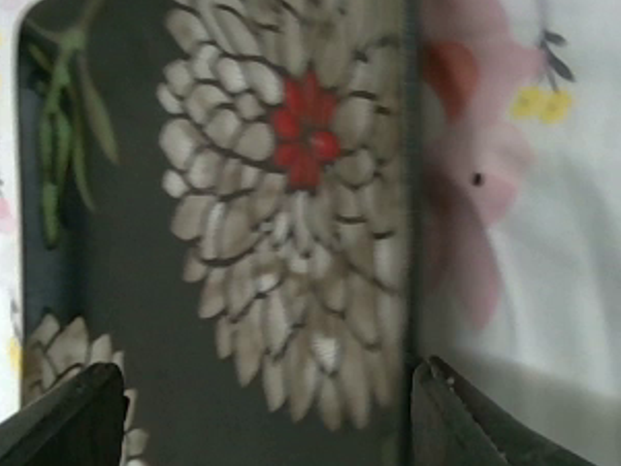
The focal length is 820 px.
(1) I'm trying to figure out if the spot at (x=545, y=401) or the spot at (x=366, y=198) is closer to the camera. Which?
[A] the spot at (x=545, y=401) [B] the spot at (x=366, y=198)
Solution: A
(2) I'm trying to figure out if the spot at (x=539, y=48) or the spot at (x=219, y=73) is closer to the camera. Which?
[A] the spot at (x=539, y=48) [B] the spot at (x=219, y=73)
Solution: A
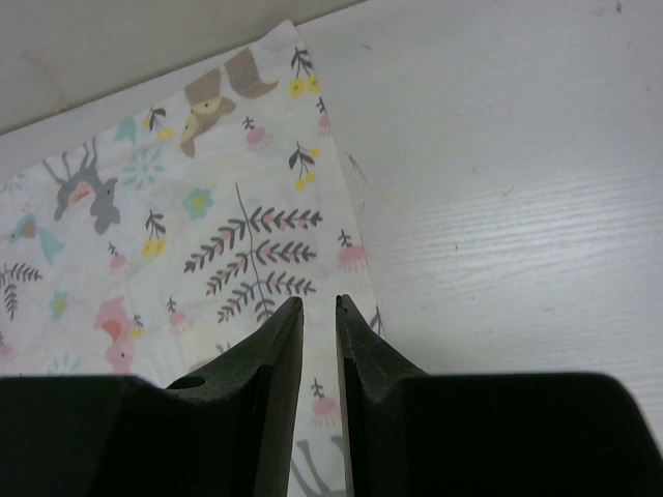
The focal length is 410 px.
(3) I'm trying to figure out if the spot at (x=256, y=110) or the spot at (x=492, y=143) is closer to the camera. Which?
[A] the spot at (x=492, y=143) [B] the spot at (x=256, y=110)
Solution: A
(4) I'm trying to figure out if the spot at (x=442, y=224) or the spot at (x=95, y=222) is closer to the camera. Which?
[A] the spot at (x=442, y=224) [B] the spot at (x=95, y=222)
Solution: A
